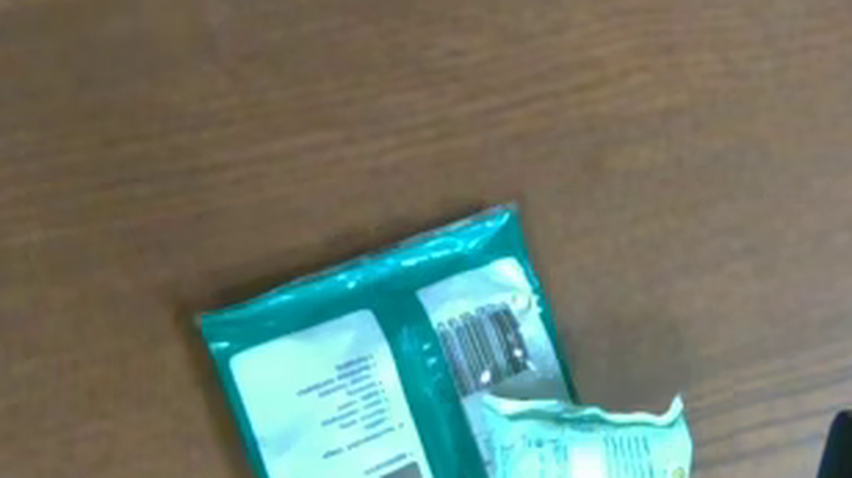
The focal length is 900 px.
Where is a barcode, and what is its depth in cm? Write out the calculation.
Pixel: (479, 338)
Edge pixels: (472, 313), (498, 383)
Size in pixels = sqrt((498 - 472)^2 + (383 - 313)^2) = 75 px
Physical size ≈ 3.0 cm
Depth = focal length * physical size / size in pixels = 900 * 3.0 / 75 = 36.0 cm
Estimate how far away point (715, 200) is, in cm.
42.2
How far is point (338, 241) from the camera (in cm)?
38.5
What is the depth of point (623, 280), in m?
0.40
